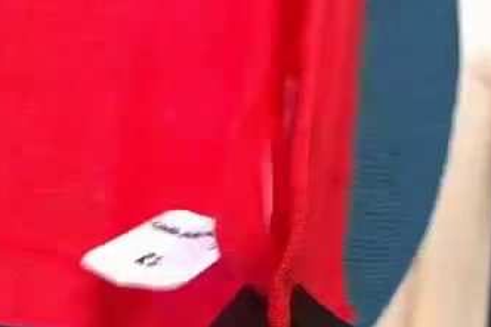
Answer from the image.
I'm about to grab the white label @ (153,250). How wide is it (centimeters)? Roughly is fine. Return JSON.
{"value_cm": 2}
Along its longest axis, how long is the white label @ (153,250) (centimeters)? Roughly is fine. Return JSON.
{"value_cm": 4}
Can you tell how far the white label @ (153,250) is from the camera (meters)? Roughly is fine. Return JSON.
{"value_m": 0.15}
